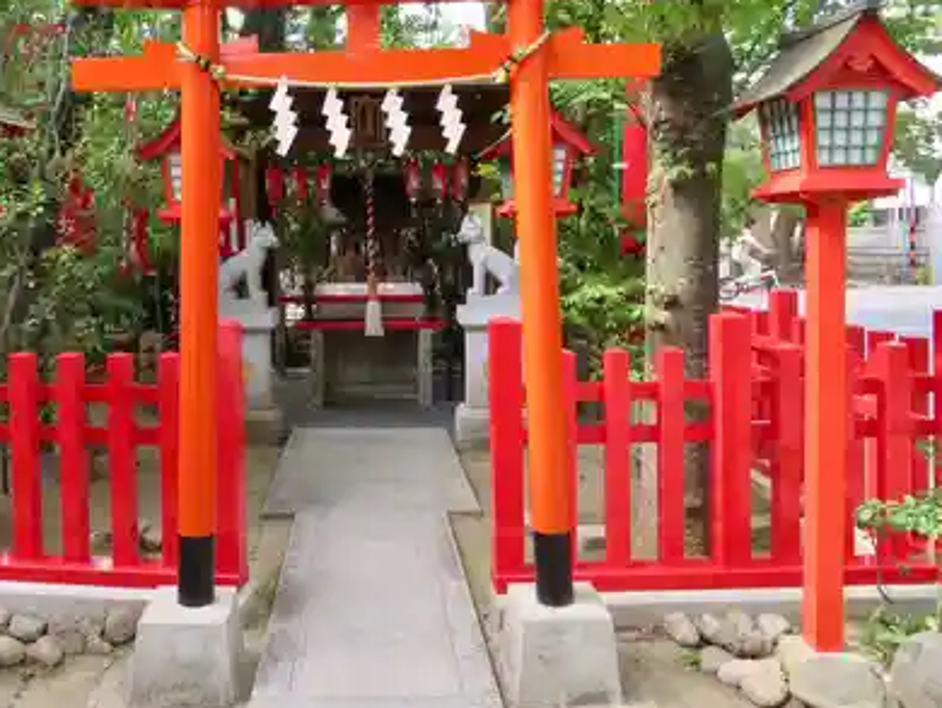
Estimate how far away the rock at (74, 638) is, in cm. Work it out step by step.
Edge pixels: (49, 623), (108, 651)
True size ≈ 36.1 cm
Size in the image = √((108 - 49)² + (651 - 623)²) = 65 px
Focal length ≈ 800 px
Depth = focal length · true size / size in the image = 800 · 36.1 / 65 = 444.3 cm
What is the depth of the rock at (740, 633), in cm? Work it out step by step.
Edge pixels: (713, 639), (761, 639)
True size ≈ 25.7 cm
Size in the image = 761 - 713 = 48 px
Depth = focal length · true size / size in the image = 800 · 25.7 / 48 = 428.3 cm
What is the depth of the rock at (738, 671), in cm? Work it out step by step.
Edge pixels: (749, 658), (726, 684)
True size ≈ 17.2 cm
Size in the image = √((749 - 726)² + (684 - 658)²) = 35 px
Depth = focal length · true size / size in the image = 800 · 17.2 / 35 = 393.1 cm
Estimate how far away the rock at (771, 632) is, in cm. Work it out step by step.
Edge pixels: (759, 614), (772, 647)
True size ≈ 19.1 cm
Size in the image = √((772 - 759)² + (647 - 614)²) = 35 px
Depth = focal length · true size / size in the image = 800 · 19.1 / 35 = 436.6 cm
